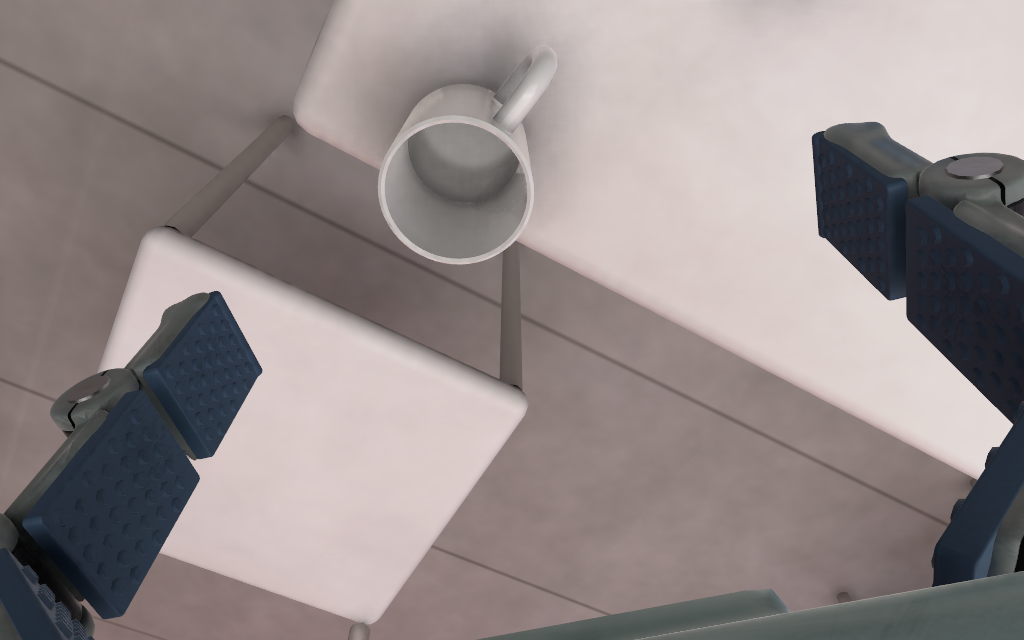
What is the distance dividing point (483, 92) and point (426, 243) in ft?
0.27

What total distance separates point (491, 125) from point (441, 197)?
9.4 cm

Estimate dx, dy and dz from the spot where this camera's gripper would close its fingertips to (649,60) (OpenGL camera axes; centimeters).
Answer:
(7.0, 11.8, -19.8)

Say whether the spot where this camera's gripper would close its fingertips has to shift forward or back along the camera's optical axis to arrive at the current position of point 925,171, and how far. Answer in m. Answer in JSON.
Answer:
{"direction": "back", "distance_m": 0.046}

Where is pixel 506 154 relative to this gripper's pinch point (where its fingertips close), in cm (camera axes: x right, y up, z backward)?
(-0.3, 7.5, -21.6)

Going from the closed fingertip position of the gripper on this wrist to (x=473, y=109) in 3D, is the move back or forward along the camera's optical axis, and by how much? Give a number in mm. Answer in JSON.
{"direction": "forward", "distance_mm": 152}

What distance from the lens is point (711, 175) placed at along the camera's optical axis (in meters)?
0.40

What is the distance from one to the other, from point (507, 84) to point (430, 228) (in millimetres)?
80

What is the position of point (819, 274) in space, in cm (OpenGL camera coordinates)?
(18.2, 2.7, -42.9)

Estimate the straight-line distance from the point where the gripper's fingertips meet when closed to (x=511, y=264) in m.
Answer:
0.94

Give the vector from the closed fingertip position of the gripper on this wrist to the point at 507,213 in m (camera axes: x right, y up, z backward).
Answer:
(-0.002, 0.039, -0.191)

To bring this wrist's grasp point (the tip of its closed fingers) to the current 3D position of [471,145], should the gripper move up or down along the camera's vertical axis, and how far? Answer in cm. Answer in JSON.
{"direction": "up", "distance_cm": 7.9}

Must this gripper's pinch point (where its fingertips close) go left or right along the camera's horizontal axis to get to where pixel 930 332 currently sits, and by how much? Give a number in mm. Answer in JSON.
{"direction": "right", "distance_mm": 71}

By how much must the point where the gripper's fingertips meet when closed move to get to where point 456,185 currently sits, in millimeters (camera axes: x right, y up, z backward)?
(-31, 60, -225)

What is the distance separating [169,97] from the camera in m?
1.10

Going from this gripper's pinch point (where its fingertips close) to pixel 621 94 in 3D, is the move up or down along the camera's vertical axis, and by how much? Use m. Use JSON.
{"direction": "up", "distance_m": 0.104}

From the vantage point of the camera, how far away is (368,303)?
4.205 ft

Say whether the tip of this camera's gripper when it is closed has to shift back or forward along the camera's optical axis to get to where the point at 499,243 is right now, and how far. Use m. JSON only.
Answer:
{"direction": "forward", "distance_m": 0.170}

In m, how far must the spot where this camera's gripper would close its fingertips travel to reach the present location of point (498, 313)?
1.12

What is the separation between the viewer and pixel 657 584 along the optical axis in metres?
1.65
